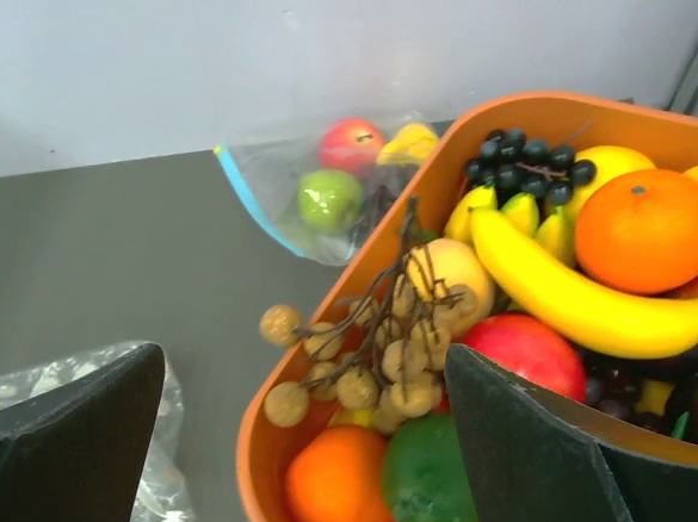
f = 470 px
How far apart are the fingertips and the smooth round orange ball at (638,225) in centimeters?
about 22.3 centimeters

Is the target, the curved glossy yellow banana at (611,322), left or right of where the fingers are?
right

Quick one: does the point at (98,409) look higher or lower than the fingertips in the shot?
lower

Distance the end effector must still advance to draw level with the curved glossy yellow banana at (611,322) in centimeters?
about 7.7 centimeters

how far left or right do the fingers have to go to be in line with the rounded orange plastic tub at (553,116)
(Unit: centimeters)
19.1 centimeters to the right

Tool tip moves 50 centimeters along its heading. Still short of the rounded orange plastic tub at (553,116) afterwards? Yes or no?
no

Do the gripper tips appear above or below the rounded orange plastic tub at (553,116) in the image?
below

